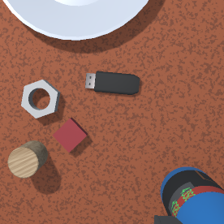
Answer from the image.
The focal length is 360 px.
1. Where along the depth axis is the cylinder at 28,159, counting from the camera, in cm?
30.5 centimeters
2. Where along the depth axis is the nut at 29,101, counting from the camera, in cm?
33.4 centimeters
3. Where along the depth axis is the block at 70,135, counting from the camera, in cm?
33.5 centimeters
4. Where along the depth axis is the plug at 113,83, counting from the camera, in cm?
33.9 centimeters
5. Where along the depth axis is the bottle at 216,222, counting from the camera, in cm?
22.9 centimeters
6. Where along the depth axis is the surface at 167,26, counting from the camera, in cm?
34.3 centimeters
